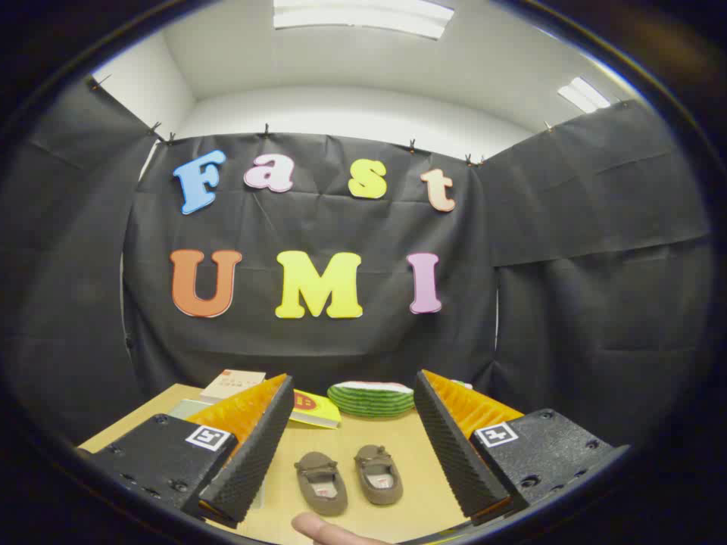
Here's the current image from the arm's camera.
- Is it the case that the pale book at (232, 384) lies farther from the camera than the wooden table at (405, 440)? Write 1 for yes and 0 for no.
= 1
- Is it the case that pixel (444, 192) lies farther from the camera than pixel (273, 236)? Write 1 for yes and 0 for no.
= 1
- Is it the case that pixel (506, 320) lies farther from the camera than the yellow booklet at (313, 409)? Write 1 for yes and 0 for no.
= 1
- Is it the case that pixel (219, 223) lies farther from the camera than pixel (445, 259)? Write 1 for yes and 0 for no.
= 0
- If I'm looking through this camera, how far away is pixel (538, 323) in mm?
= 915
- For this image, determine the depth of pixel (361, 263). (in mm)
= 1070
